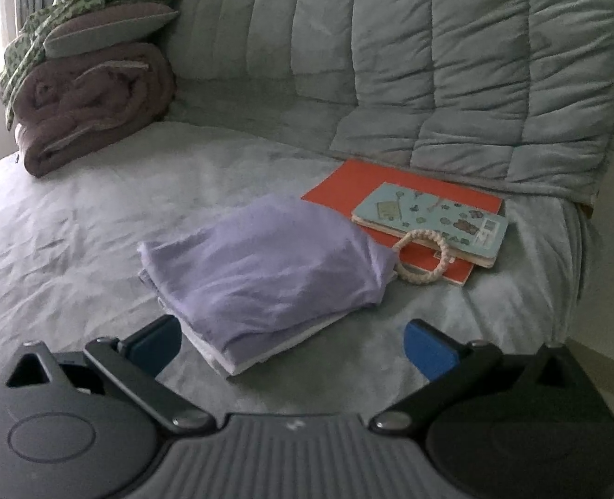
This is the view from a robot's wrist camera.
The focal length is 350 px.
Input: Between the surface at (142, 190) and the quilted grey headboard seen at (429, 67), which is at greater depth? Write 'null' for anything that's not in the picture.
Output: surface at (142, 190)
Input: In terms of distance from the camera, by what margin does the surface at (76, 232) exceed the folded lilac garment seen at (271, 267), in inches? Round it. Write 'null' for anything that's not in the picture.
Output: 6
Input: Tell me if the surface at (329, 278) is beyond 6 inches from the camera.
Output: yes
